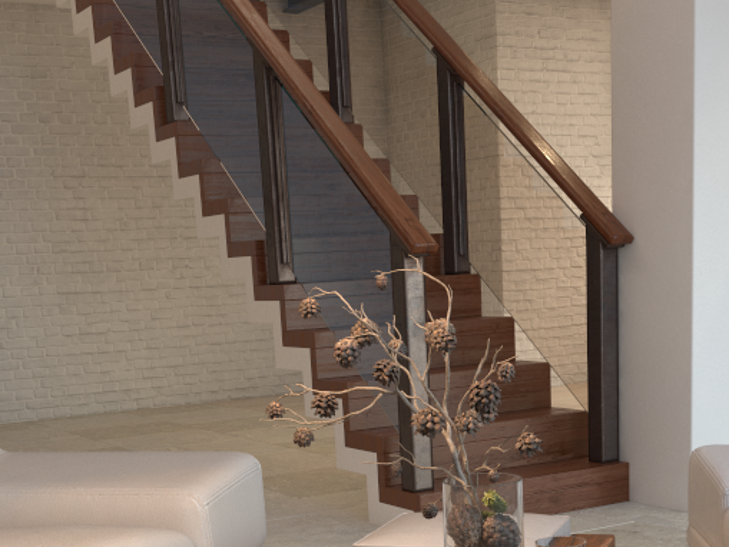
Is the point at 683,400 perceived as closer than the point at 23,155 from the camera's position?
Yes

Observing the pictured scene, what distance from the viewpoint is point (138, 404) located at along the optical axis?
9.69 m

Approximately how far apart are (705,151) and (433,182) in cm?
163

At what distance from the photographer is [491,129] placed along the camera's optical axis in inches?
222

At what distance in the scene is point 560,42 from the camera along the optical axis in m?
9.80

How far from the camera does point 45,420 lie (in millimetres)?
9256

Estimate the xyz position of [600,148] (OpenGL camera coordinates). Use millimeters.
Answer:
(1804, 923, -9984)

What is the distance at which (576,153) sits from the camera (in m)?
9.86

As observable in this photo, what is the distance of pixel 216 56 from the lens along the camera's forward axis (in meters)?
5.88

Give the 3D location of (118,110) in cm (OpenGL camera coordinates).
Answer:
(-179, 114, -972)

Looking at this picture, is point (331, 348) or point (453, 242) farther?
point (453, 242)

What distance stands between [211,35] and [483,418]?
4.26 meters

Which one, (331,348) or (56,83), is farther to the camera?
(56,83)

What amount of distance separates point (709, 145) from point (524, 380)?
123 cm

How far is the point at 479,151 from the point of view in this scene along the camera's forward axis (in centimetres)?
572

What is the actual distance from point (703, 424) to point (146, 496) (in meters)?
2.51

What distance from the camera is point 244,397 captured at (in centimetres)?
1014

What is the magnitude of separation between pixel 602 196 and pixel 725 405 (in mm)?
5358

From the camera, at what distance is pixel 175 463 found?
3.18 metres

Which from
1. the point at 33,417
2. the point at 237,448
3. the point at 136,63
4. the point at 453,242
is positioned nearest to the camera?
the point at 453,242

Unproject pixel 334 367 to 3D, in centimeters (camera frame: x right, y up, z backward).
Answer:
(-12, -38, -517)

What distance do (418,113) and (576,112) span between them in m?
3.99

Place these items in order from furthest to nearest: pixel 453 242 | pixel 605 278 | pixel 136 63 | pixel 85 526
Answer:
1. pixel 136 63
2. pixel 453 242
3. pixel 605 278
4. pixel 85 526
